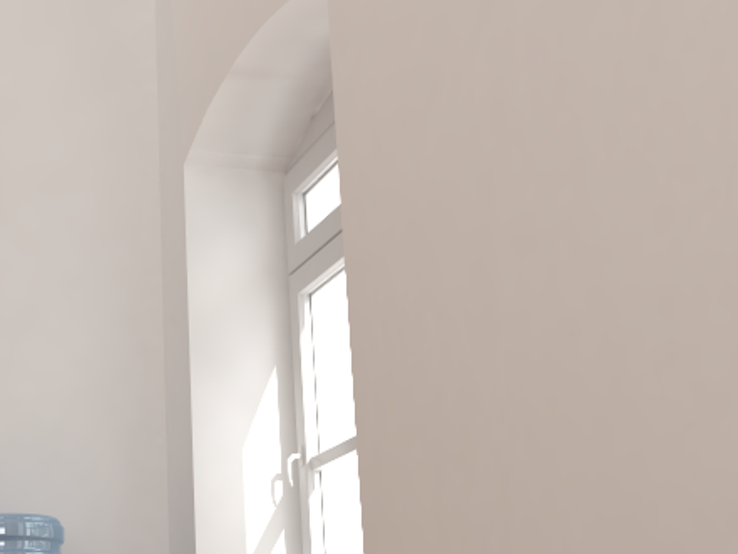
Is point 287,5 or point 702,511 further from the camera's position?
point 287,5

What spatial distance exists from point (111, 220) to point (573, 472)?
9.23 feet

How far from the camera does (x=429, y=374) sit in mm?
2944

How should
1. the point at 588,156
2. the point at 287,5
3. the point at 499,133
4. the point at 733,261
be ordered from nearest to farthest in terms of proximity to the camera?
the point at 733,261
the point at 588,156
the point at 499,133
the point at 287,5

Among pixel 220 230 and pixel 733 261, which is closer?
pixel 733 261

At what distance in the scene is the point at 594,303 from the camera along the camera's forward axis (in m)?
2.38

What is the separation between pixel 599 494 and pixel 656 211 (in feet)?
1.49

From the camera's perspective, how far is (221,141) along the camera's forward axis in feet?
15.3

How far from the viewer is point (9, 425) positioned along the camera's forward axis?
4.60 m

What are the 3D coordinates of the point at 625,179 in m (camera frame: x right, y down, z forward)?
(0.39, -0.15, 2.32)

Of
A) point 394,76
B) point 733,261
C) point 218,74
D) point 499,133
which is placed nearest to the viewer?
point 733,261

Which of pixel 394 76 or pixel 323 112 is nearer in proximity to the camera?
pixel 394 76

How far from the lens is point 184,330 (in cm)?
464

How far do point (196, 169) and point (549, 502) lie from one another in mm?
2529

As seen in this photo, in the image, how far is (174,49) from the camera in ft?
16.1

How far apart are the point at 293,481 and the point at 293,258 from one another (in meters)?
0.70

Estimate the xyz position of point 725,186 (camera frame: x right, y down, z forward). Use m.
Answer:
(0.49, -0.13, 2.08)

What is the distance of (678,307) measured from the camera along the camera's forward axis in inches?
85.5

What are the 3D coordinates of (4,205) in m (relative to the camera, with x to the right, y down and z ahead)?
(-1.20, -0.24, 4.79)

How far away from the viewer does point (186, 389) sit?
181 inches

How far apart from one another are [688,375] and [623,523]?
28 centimetres

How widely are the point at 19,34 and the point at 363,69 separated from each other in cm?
206

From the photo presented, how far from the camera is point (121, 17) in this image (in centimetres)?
515
